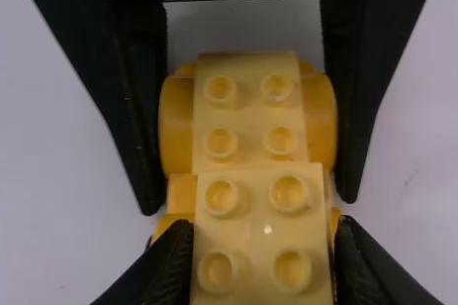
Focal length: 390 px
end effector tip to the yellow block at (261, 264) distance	0.01m
